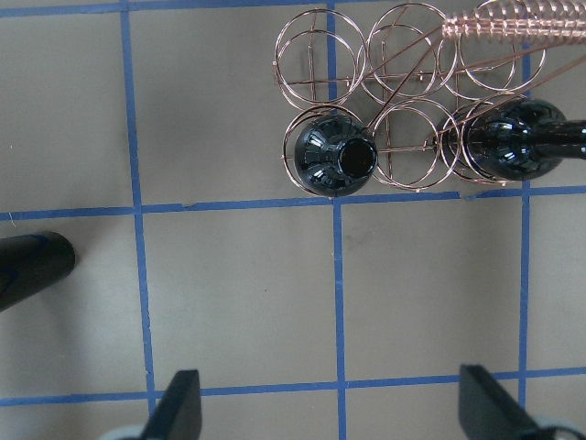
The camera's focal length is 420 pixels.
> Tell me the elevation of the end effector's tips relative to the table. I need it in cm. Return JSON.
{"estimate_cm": 37.0}
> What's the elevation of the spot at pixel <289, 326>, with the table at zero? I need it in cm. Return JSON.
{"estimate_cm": 0.0}
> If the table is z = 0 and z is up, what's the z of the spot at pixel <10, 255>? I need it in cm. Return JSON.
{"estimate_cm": 10.5}
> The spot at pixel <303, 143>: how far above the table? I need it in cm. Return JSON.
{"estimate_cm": 15.6}
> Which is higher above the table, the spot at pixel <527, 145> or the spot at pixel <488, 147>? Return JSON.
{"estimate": "spot at pixel <527, 145>"}
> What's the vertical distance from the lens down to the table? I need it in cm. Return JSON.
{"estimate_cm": 52.2}
